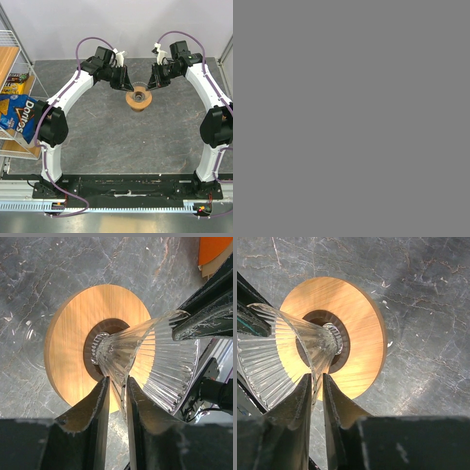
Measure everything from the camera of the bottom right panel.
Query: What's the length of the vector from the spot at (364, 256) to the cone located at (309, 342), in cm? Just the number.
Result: 21.9
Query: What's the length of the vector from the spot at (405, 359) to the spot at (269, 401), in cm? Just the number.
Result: 20.4
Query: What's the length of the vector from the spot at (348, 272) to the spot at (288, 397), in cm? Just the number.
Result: 27.1
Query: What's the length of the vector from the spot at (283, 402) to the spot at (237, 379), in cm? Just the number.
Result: 51.7
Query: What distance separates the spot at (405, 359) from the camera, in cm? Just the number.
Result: 31.6
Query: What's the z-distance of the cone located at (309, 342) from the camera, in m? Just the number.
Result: 0.141
